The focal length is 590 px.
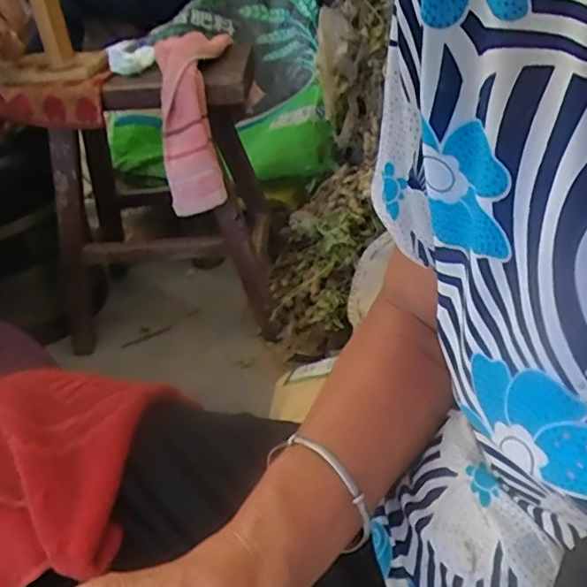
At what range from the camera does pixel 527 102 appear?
0.670 feet

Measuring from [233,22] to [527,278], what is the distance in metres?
1.332

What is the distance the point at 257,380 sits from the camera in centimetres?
94.3

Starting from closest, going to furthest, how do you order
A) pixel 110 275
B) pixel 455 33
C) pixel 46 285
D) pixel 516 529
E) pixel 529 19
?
pixel 529 19, pixel 455 33, pixel 516 529, pixel 46 285, pixel 110 275

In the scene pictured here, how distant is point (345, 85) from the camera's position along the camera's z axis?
1.061m

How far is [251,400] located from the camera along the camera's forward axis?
0.914 meters

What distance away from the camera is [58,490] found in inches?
16.07

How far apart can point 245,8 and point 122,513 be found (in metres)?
1.282

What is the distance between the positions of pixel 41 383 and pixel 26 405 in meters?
0.022

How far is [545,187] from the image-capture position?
0.678ft

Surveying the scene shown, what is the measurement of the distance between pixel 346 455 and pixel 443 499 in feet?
0.175

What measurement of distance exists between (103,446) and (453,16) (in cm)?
35.7

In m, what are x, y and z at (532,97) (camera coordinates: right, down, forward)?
(0.082, -0.067, 0.202)

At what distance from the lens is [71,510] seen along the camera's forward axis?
40.6 centimetres

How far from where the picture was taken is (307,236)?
3.396 ft

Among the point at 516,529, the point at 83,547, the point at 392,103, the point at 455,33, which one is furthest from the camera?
the point at 83,547

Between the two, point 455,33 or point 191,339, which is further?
point 191,339

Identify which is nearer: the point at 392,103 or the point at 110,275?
the point at 392,103

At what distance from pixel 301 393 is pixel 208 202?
29.3 centimetres

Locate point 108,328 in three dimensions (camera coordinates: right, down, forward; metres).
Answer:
(-0.318, 0.060, 1.014)

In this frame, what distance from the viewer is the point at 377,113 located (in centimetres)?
109.1

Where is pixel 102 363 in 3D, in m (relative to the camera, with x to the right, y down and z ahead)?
(-0.327, 0.121, 1.012)

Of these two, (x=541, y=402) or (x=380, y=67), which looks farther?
(x=380, y=67)
